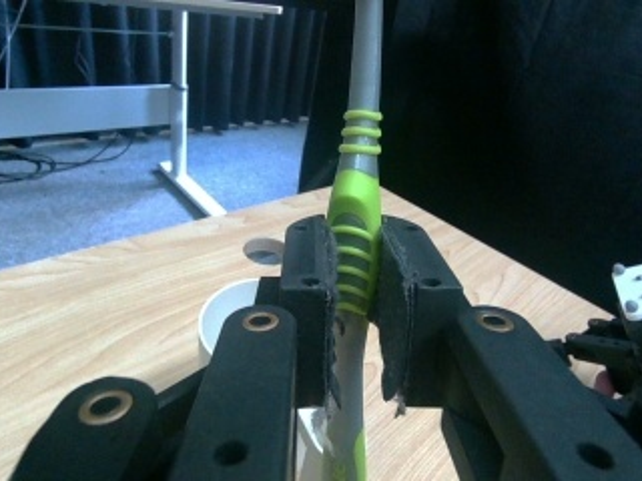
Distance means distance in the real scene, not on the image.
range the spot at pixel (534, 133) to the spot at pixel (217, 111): 1.59 meters
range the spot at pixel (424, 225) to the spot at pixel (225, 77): 1.90 meters
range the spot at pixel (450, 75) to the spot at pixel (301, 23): 1.32 meters
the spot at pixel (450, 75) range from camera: 1.33 meters
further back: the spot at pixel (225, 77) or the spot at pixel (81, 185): the spot at pixel (225, 77)
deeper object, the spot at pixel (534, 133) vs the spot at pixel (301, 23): the spot at pixel (301, 23)
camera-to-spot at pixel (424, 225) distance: 0.56 meters
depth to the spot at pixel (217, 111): 2.25 meters
